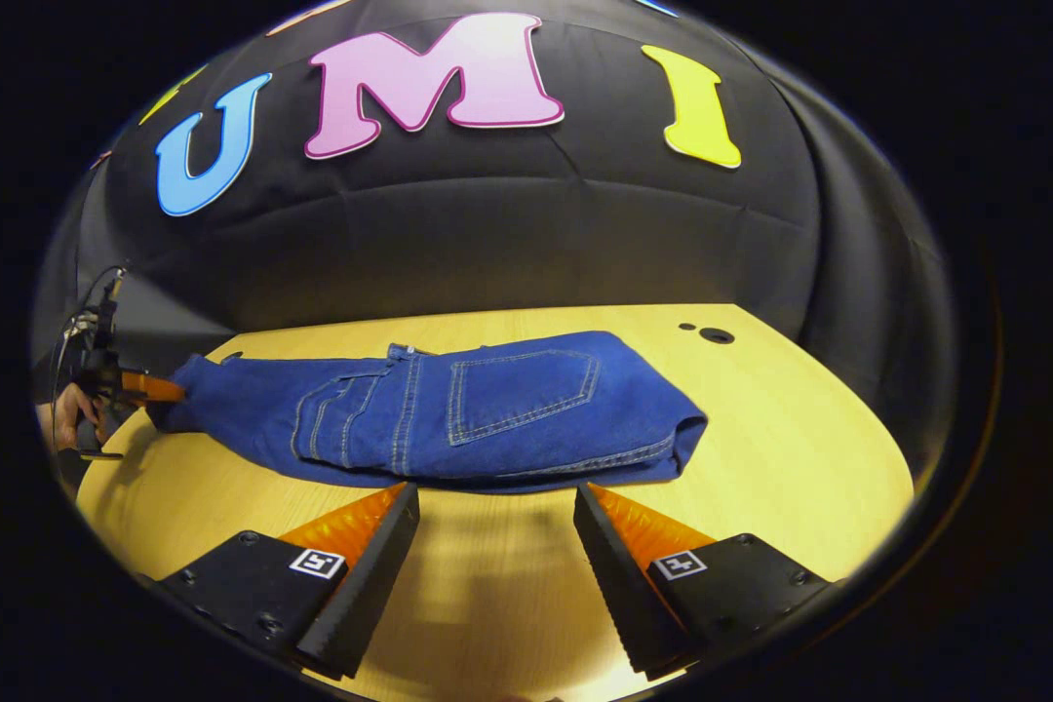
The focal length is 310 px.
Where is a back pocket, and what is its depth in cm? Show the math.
Location: (510, 391)
Edges: (449, 404), (594, 386)
Span in pixels = sqrt((594 - 449)^2 + (404 - 386)^2) = 146 px
Physical span: about 12.4 cm
Distance = focal length * physical span / span in pixels = 310 * 12.4 / 146 = 26.3 cm
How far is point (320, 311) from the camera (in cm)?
50.2
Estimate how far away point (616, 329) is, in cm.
41.7
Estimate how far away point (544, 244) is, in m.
0.425
